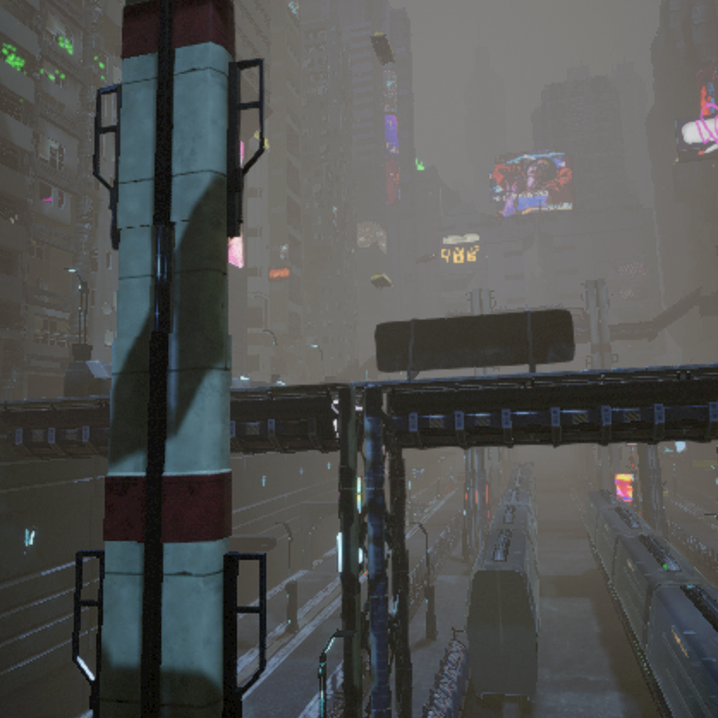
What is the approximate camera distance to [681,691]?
1740 cm

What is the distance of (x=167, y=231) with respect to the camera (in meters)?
10.4

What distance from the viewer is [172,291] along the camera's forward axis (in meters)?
11.0

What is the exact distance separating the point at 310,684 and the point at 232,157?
2228cm

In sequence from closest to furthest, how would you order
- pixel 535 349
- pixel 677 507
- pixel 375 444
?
pixel 375 444
pixel 535 349
pixel 677 507

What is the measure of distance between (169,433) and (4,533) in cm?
1468

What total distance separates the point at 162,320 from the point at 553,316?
14973 mm

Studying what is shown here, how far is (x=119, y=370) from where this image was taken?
33.8 ft

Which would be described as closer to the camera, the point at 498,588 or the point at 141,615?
the point at 141,615

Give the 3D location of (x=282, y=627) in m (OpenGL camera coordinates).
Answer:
(-3.99, -14.63, -30.99)

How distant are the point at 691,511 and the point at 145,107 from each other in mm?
65160

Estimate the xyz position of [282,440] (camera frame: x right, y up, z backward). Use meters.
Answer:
(-2.31, -2.54, -17.71)

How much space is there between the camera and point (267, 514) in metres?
38.4

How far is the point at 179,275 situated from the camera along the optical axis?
1019 cm

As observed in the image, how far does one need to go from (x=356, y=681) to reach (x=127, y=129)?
49.0 feet

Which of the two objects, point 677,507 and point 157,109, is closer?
point 157,109

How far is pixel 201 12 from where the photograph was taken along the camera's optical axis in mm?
10540

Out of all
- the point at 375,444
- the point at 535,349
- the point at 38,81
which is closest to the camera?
the point at 375,444

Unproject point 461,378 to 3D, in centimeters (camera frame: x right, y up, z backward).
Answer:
(287, -53, -1493)

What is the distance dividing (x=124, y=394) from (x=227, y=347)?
77.4 inches

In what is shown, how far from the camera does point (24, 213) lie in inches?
1347

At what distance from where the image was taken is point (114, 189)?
36.6 feet

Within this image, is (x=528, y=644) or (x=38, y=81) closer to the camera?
(x=528, y=644)
